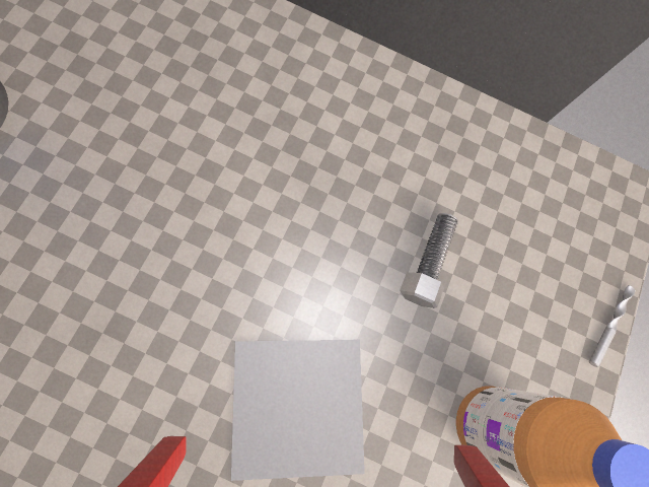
**What is the Euclidean distance between the bolt at (429, 267) and the surface at (543, 325) (cm)? Tell me briefly.**
~12.5cm

**Distance from camera to the surface at (26, 168) minus distance to the bottle at (549, 440): what is it (cm)? Tell me briefly.**
12.3cm, approximately.

**i need the depth for the tile at (297, 409)
(Unit: cm) Tell me briefly.**
It's about 35.6cm away.

**For this image, determine the depth of the bolt at (429, 267). (Unit: cm) Tell me briefly.**
Approximately 37.7cm.

